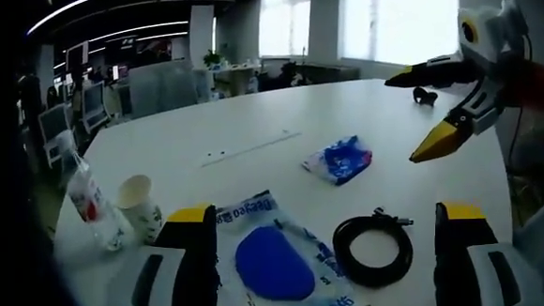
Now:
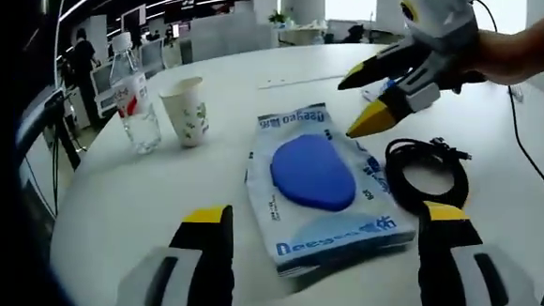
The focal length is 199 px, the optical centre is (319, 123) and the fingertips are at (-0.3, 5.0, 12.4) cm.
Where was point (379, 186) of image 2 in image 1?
[332, 271]
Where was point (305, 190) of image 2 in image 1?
[272, 286]
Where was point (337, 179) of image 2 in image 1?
[295, 270]
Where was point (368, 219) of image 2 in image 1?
[330, 301]
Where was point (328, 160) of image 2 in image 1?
[284, 252]
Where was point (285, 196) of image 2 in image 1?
[258, 295]
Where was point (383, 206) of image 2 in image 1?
[339, 289]
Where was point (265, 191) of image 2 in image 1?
[241, 292]
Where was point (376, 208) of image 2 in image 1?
[335, 291]
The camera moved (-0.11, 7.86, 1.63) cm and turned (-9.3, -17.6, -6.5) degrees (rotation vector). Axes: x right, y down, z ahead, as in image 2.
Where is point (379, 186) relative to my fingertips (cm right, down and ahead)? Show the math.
Match in image 1: (332, 271)
Lens distortion: too large to triangulate
Estimated depth ≈ 17.2 cm
Right of the camera ≈ 5.5 cm
Down from the camera ≈ 5.8 cm
From the fingertips = (right, down, depth) − fingertips = (5.5, 5.8, 17.2) − (-0.3, 5.0, 12.4) = (5.8, 0.8, 4.8) cm
Between the fingers? no
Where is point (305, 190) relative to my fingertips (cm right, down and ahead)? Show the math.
Match in image 1: (272, 286)
Lens distortion: too large to triangulate
Estimated depth ≈ 16.7 cm
Right of the camera ≈ -1.3 cm
Down from the camera ≈ 5.8 cm
From the fingertips = (right, down, depth) − fingertips = (-1.3, 5.8, 16.7) − (-0.3, 5.0, 12.4) = (-1.0, 0.8, 4.3) cm
Between the fingers? no
